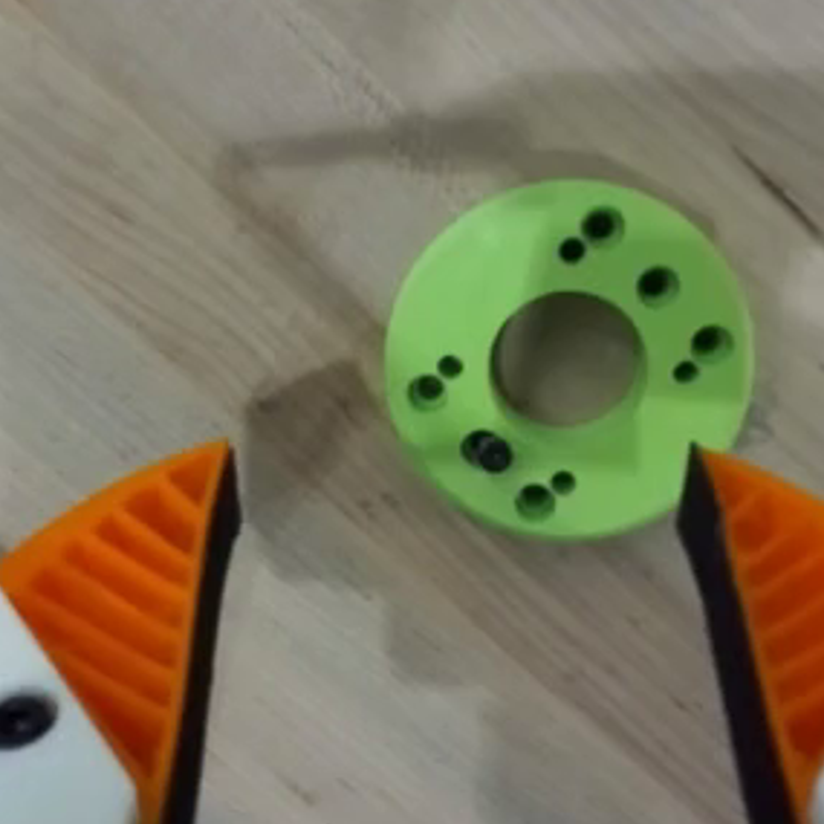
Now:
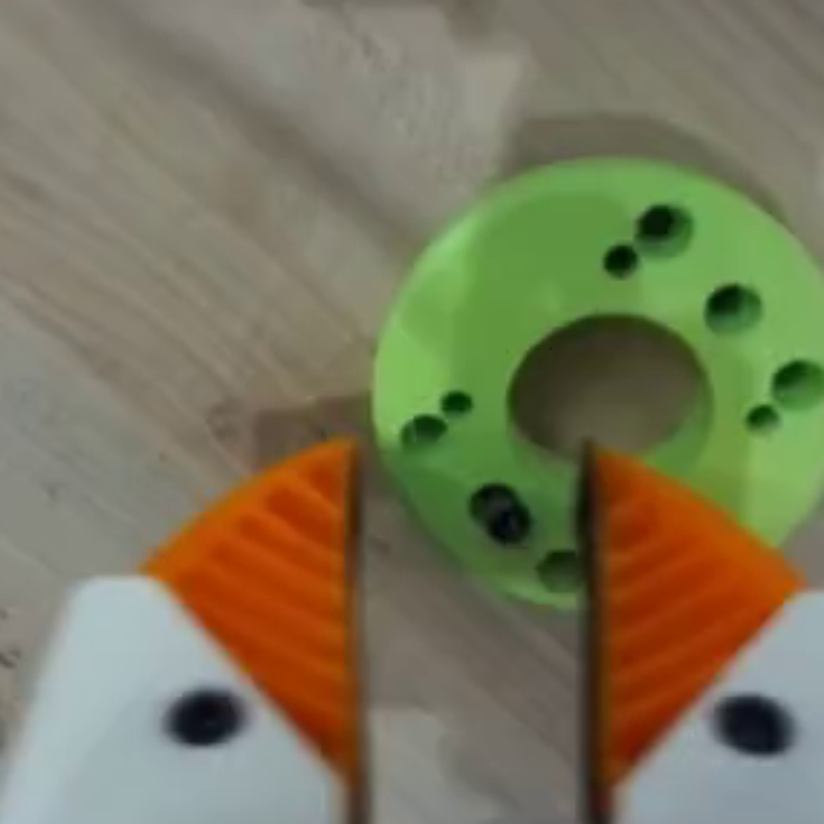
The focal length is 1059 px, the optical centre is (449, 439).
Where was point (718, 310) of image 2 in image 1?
[648, 288]
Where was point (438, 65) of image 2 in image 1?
[433, 114]
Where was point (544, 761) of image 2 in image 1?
[527, 690]
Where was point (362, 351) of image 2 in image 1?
[376, 335]
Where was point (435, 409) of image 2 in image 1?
[433, 370]
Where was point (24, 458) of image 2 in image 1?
[104, 429]
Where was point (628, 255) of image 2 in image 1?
[577, 246]
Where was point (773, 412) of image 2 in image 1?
[693, 366]
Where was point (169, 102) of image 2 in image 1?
[231, 145]
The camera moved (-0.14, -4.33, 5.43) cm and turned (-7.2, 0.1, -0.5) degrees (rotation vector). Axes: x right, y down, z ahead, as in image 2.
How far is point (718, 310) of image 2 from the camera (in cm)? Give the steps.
Match in image 1: (648, 288)
Lens distortion: small
With the camera's turn undone = (648, 288) rotated by (7.2, -0.1, 0.5) degrees = (653, 151)
Shift in y = 151 - 310 = -159 px
Pixels from centre = 151 - 439 = -288 px
Depth = (focal length * move down - pixels from centre * move ahead) / shift = (1059 * (-4.33) - (-288) * 5.43) / (-159) = (-4585.47 - (-1563.84)) / (-159) = -3021.63 / (-159) = 19.0 cm
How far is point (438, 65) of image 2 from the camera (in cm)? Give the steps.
Match in image 1: (433, 114)
Lens distortion: small
With the camera's turn undone = (433, 114) rotated by (7.2, -0.1, 0.5) degrees = (434, -38)
Shift in y = -38 - 65 = -103 px
Pixels from centre = -38 - 439 = -477 px
Depth = (focal length * move down - pixels from centre * move ahead) / shift = (1059 * (-4.33) - (-477) * 5.43) / (-103) = (-4585.47 - (-2590.11)) / (-103) = -1995.36 / (-103) = 19.4 cm
